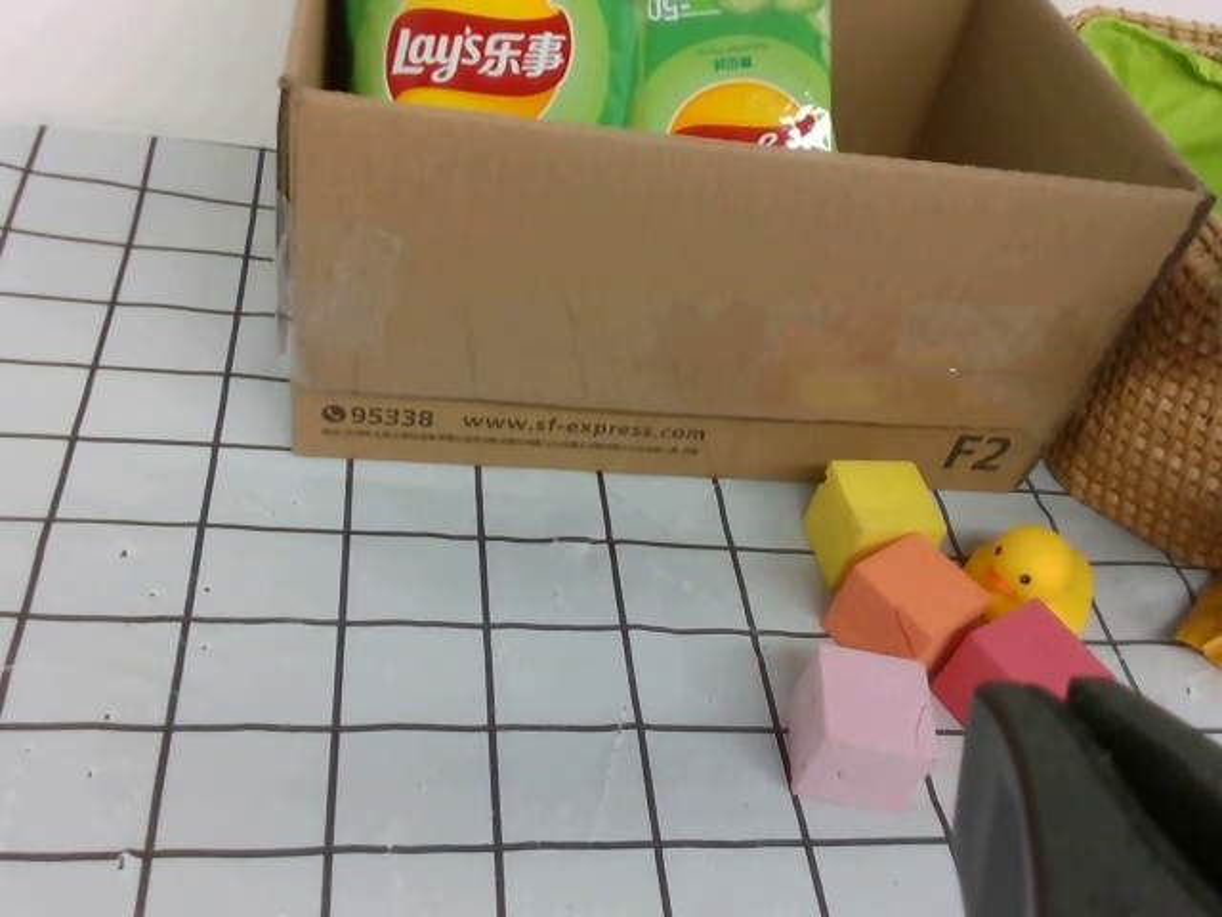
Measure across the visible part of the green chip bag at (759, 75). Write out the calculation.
Physical size ~ 7.0 cm
Endpoints: (640, 75), (829, 75)
Size in pixels = 829 - 640 = 189 px
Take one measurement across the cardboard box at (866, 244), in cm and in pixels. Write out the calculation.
Physical size ~ 31.0 cm
Endpoints: (281, 244), (1184, 244)
Size in pixels = 1184 - 281 = 903 px
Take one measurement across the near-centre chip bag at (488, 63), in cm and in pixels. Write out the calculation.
Physical size ~ 10.1 cm
Endpoints: (354, 63), (632, 63)
Size in pixels = 632 - 354 = 278 px
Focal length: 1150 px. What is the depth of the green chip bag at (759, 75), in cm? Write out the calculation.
Distance from the camera = focal length * physical size / size in pixels = 1150 * 7.0 / 189 = 42.6 cm
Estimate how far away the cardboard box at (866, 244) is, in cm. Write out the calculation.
Distance from the camera = focal length * physical size / size in pixels = 1150 * 31.0 / 903 = 39.5 cm
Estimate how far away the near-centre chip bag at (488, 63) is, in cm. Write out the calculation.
Distance from the camera = focal length * physical size / size in pixels = 1150 * 10.1 / 278 = 41.8 cm
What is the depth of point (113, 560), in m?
0.40
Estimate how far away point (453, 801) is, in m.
0.36
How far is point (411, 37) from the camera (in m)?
0.41
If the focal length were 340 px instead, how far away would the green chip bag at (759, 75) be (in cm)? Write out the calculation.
Distance from the camera = focal length * physical size / size in pixels = 340 * 7.0 / 189 = 12.6 cm
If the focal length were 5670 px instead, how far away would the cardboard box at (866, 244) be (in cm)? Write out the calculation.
Distance from the camera = focal length * physical size / size in pixels = 5670 * 31.0 / 903 = 194.7 cm
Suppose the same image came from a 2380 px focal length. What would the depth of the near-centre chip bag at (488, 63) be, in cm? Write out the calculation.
Distance from the camera = focal length * physical size / size in pixels = 2380 * 10.1 / 278 = 86.5 cm
